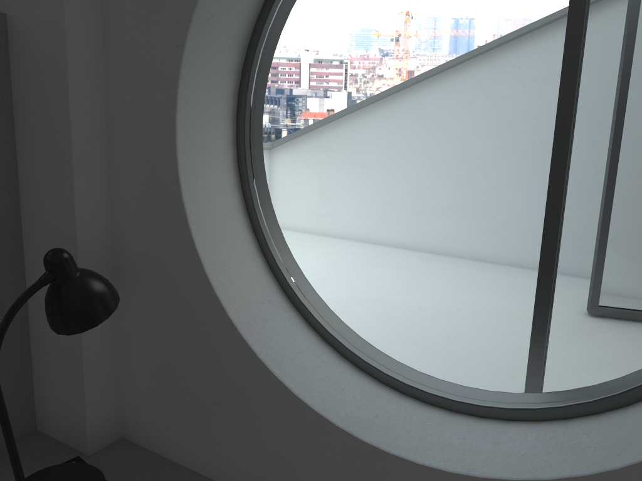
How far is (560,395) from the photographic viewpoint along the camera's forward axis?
16.7 meters

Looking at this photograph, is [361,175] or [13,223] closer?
[13,223]

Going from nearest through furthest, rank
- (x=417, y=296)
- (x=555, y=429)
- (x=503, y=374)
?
(x=555, y=429), (x=503, y=374), (x=417, y=296)

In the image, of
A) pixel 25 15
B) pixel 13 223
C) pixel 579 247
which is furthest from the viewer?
pixel 579 247

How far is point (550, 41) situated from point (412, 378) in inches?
492

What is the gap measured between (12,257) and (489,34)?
3280 centimetres

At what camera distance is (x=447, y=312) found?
64.7 ft

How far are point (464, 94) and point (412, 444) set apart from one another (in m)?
20.7

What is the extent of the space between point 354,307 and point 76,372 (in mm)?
18652

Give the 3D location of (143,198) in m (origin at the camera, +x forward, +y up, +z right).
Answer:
(1.66, 0.08, -0.53)

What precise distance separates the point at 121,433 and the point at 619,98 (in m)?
37.0

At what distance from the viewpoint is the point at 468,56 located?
20.3m

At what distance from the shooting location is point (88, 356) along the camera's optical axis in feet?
5.67

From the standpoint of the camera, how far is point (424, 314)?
19805mm

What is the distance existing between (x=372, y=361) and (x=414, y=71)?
31951 mm

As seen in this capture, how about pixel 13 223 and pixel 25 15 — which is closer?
pixel 25 15

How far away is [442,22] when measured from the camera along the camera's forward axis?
31115 millimetres

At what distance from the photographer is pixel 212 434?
166cm

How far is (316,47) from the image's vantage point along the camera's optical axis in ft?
103

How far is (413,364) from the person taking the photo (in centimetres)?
1892

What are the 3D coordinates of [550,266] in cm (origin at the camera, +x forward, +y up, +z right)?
(1774, -136, 731)

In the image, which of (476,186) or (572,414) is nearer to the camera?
(572,414)

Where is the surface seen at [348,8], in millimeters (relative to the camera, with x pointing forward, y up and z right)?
(31024, 12037, 1522)
